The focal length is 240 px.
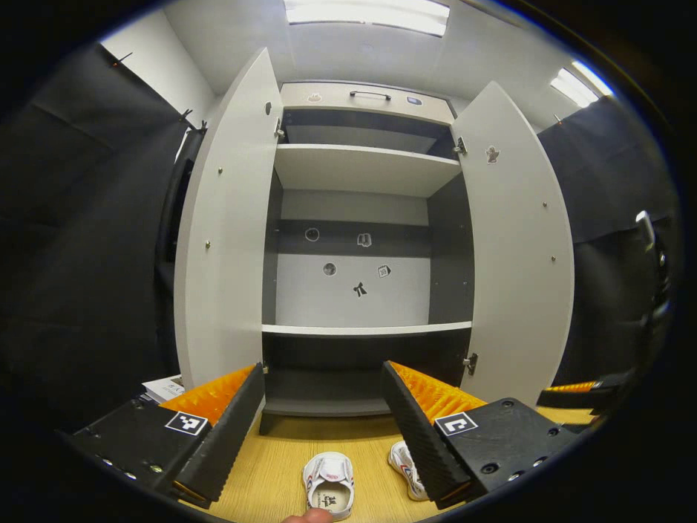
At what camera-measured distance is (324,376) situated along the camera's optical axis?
0.574m

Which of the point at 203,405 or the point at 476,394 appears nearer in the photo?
the point at 203,405

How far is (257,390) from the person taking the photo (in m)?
0.127

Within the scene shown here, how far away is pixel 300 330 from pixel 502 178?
51.2 cm

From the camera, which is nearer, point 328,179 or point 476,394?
point 476,394

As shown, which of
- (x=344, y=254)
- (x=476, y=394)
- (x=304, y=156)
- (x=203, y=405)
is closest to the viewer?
(x=203, y=405)

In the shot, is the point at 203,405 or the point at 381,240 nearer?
the point at 203,405

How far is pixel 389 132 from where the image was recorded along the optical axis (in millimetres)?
610

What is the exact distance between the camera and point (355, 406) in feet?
1.352

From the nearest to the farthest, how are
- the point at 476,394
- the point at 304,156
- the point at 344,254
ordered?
1. the point at 476,394
2. the point at 304,156
3. the point at 344,254

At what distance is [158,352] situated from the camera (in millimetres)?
725

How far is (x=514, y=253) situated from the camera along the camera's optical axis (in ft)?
1.167

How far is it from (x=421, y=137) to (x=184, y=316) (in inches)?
30.03

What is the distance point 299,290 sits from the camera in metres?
0.646

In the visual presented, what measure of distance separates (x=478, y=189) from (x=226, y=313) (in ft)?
1.817

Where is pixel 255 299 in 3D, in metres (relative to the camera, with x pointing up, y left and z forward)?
(-0.078, 0.167, 0.402)

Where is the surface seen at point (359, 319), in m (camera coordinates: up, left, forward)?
(-0.190, -0.034, 0.663)

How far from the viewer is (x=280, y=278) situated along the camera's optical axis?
0.642 metres

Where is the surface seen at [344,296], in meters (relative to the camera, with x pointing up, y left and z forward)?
(-0.113, 0.012, 0.661)

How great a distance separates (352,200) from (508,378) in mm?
647

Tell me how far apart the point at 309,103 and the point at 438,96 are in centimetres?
42.5

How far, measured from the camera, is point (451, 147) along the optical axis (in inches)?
21.29

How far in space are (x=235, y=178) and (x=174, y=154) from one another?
3.359 feet
